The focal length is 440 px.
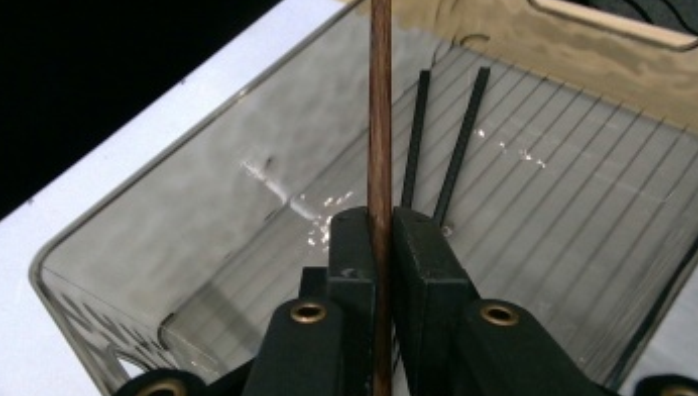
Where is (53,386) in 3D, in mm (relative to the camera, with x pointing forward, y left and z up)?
(197, 139, -89)

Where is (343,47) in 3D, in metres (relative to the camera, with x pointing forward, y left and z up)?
(0.207, 0.003, 0.070)

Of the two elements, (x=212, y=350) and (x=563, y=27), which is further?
(x=563, y=27)

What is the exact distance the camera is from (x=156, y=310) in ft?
0.648

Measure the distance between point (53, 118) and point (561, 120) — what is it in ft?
1.117

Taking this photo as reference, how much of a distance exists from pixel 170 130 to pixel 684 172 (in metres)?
0.285

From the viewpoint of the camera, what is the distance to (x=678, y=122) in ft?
0.726

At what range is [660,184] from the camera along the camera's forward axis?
20.5 cm

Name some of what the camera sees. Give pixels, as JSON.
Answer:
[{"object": "slim brown wooden chopstick", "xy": [378, 89]}]

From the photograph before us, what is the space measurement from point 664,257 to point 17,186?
392 millimetres

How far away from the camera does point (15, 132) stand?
0.997 feet

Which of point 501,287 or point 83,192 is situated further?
point 83,192

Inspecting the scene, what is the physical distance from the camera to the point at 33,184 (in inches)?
12.25

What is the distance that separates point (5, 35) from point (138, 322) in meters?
0.235

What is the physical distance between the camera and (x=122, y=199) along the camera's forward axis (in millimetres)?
158

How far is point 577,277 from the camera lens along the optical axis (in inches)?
7.40

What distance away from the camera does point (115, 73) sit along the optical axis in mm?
336

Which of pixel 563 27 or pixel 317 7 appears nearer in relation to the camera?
pixel 563 27
